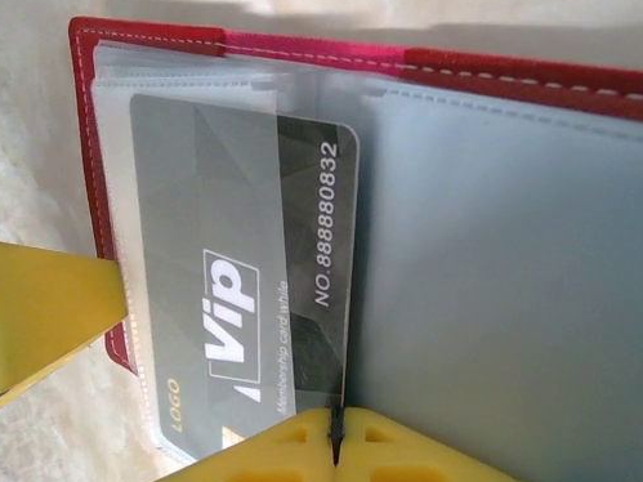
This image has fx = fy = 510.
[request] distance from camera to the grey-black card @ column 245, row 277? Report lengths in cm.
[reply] 9.4 cm
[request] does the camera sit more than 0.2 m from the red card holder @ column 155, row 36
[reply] no
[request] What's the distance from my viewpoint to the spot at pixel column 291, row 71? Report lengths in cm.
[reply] 8.4 cm
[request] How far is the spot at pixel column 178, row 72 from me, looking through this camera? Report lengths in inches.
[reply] 3.8 in
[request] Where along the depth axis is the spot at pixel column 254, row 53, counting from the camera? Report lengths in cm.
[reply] 9.9 cm
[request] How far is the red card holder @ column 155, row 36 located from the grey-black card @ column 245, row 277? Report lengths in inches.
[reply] 2.5 in
